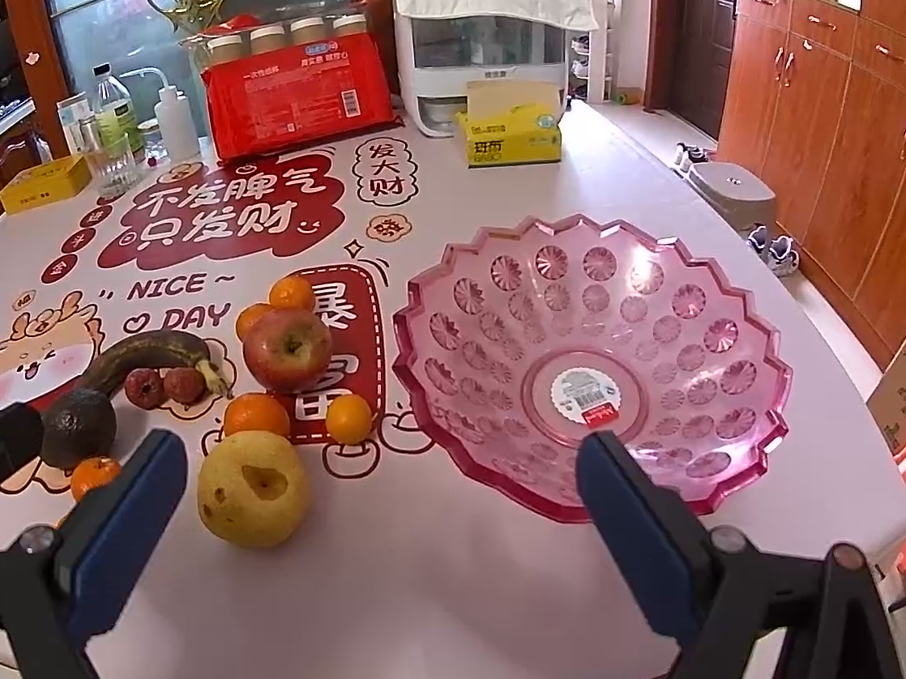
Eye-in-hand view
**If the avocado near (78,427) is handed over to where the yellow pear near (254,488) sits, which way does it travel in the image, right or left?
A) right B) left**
A) right

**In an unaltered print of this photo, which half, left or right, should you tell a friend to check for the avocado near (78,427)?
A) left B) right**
A) left

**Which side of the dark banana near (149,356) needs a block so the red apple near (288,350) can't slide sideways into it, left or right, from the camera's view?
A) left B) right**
B) right

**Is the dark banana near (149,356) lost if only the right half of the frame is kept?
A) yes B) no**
A) yes

